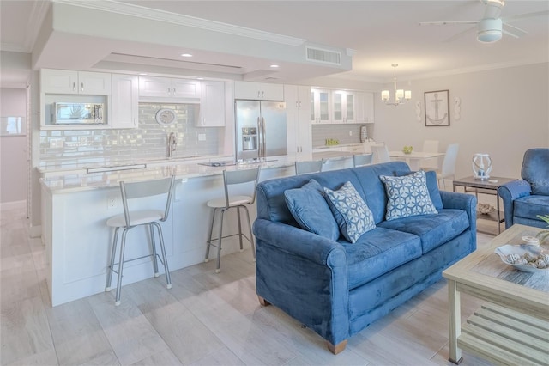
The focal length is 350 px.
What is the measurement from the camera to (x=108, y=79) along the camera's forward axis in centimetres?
480

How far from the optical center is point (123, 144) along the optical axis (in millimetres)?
5324

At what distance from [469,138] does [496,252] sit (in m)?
5.71

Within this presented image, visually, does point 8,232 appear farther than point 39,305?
Yes

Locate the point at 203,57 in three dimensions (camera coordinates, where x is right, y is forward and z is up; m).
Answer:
(-0.82, 4.02, 1.46)

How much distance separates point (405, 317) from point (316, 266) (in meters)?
0.88

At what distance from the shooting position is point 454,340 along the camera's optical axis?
193 cm

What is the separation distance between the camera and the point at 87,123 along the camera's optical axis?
4785 mm

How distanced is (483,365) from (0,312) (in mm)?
3295

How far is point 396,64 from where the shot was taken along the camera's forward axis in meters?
6.36

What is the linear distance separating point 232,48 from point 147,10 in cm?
96

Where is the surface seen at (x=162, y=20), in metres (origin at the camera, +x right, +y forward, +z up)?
(-1.11, 3.41, 1.61)

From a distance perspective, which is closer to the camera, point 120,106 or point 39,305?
point 39,305

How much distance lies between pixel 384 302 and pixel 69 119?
456 cm

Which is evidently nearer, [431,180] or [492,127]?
[431,180]

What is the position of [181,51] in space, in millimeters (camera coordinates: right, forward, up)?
(-999, 3709, 1413)

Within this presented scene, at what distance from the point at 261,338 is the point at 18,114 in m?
6.79

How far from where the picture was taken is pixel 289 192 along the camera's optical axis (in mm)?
2420

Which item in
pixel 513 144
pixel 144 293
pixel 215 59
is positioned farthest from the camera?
pixel 513 144

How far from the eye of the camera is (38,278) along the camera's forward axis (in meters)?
3.23

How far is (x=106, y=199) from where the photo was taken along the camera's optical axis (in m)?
2.95

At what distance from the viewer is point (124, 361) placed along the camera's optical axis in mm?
2018

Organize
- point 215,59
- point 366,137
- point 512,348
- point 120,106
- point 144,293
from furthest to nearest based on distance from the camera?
point 366,137 → point 120,106 → point 215,59 → point 144,293 → point 512,348
